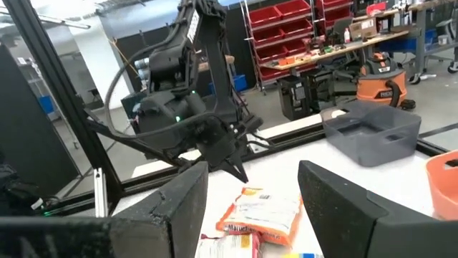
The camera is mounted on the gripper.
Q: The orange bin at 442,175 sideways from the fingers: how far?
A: 31 cm right
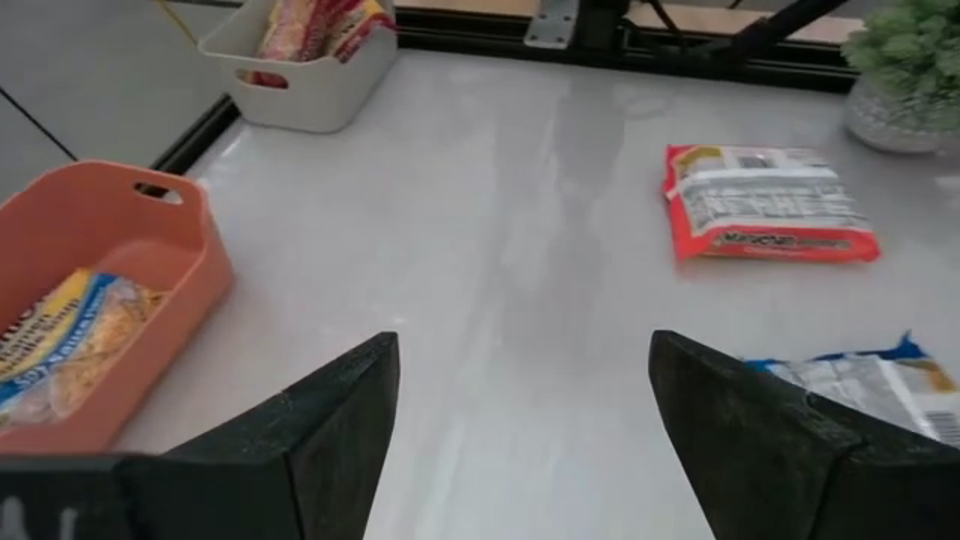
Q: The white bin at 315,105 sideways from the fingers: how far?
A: 17 cm left
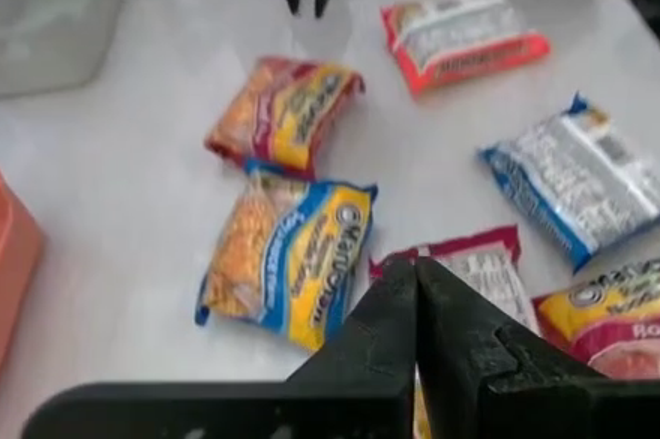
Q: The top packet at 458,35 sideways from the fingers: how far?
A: 7 cm right
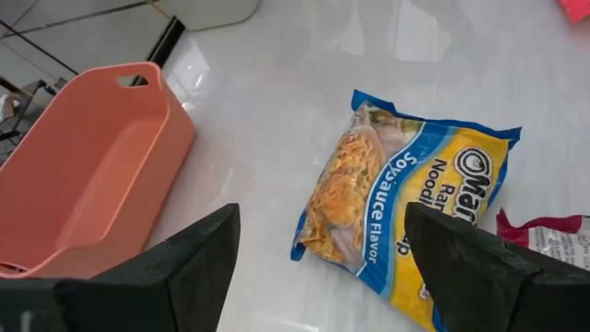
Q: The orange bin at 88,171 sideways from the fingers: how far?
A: 24 cm left
